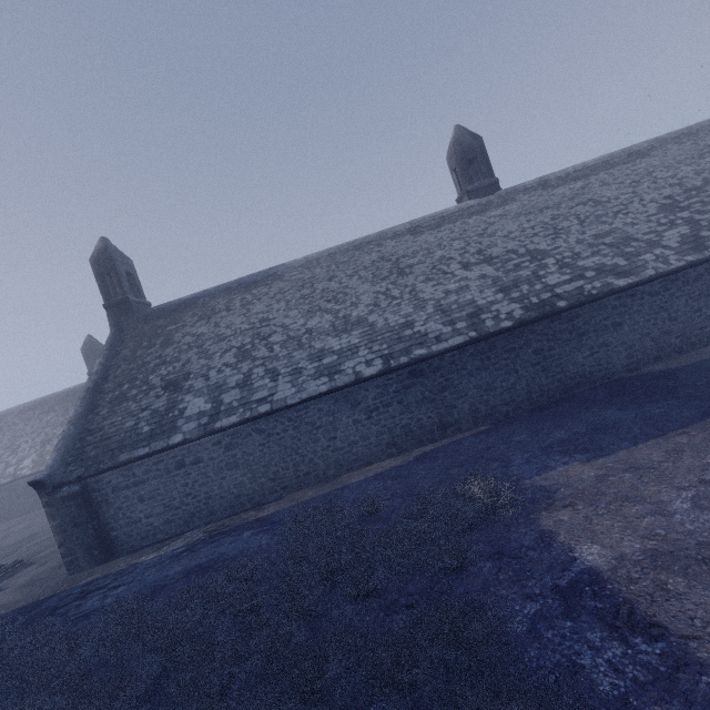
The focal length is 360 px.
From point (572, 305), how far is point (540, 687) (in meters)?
11.1

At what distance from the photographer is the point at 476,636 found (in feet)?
13.3

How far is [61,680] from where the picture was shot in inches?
230

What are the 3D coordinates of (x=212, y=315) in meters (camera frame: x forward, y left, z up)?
(16.19, 6.50, 1.80)

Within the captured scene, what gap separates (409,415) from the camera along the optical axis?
1190 cm

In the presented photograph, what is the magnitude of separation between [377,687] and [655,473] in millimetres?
5918

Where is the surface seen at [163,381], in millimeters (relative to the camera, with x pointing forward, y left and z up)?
(13805, 7442, -1014)

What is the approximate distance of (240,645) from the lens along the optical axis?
5.21 metres

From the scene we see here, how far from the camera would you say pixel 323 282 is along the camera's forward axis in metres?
16.2

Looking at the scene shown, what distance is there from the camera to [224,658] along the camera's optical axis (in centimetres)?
512

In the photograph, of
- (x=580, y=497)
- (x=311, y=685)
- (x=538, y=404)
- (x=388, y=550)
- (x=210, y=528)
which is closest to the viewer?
(x=311, y=685)

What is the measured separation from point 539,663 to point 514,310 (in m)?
10.3

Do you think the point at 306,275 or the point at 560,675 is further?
the point at 306,275

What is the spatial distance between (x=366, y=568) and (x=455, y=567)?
151 cm

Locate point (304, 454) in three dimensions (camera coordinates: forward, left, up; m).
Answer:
(11.82, 1.68, -3.31)

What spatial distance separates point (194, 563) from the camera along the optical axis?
9172 millimetres

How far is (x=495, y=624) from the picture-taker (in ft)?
13.2

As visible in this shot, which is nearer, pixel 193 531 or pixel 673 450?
pixel 673 450

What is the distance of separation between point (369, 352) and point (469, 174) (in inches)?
483

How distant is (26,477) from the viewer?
89.5 feet

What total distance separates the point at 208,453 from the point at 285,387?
3.30 meters

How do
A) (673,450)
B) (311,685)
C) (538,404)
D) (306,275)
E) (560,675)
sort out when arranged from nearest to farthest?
(560,675), (311,685), (673,450), (538,404), (306,275)

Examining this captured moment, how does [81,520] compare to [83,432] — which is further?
[83,432]
